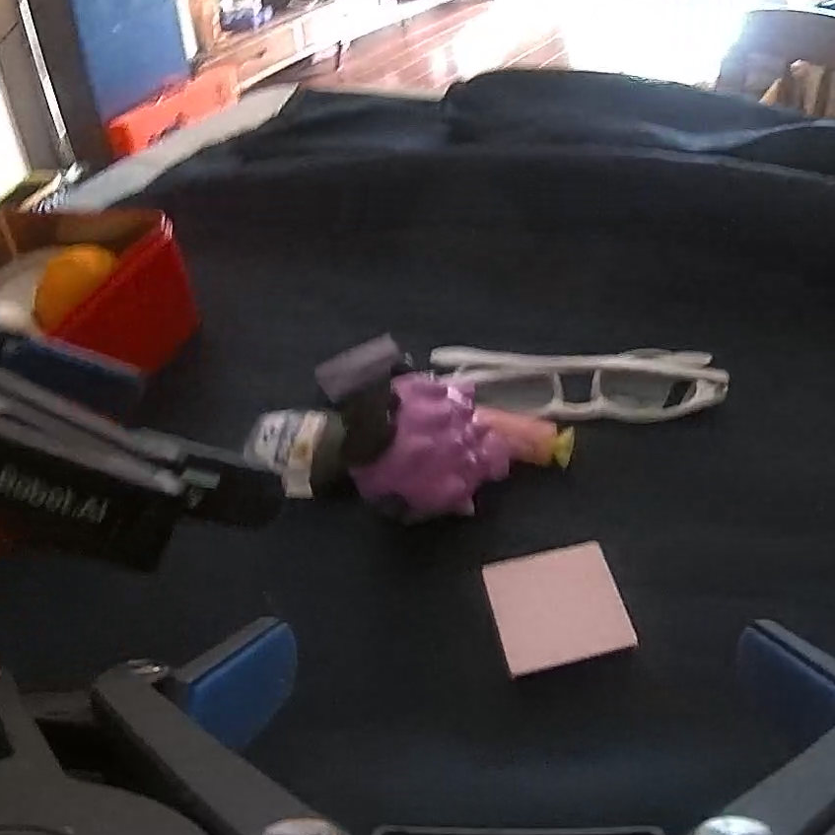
Bucketing x into two bins where bin 0 is the right half, which does the pink block seen at (556, 606) fall in, column 1 or column 0?
column 0
Going to the toy after the pink block seen at (556, 606), would the gripper head right or left?
left
